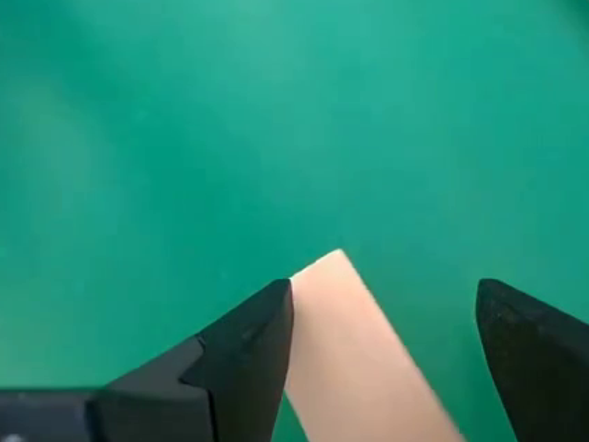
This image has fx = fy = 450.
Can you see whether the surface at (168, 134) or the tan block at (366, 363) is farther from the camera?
the surface at (168, 134)
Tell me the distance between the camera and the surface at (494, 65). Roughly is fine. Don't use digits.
sixteen centimetres
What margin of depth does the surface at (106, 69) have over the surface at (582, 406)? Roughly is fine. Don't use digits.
seventeen centimetres
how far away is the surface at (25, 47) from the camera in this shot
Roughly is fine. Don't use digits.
twenty-six centimetres
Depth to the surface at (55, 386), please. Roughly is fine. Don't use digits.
sixteen centimetres
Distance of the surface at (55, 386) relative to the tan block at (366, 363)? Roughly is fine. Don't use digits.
eleven centimetres
